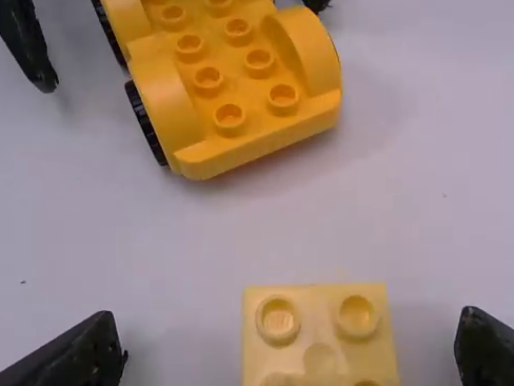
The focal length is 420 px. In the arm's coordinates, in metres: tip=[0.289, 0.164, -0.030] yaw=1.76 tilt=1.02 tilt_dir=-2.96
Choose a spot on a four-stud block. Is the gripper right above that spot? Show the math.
Four-stud block: pixel (324, 367)
Going straight down, the gripper lands at: (288, 332)
Error right in the image ≈ 0.008 m
Error up in the image ≈ -0.009 m
Image right, in the arm's axes = (cos(yaw), sin(yaw)) = (cos(1.76), sin(1.76)) = (-0.188, 0.982)
Image up, in the arm's axes = (-sin(yaw), cos(yaw)) = (-0.982, -0.188)
Move = error right · image right + error up · image up = 0.008 · (-0.188, 0.982) + (-0.009) · (-0.982, -0.188) = (0.007, 0.010) m
Goal = tip + move = (0.289, 0.164) + (0.007, 0.010) = (0.296, 0.174) m
Length of the move = √(0.007² + 0.010²) = 0.012 m
Lined up (within 0.02 m)? 0.012 < 0.02, so yes
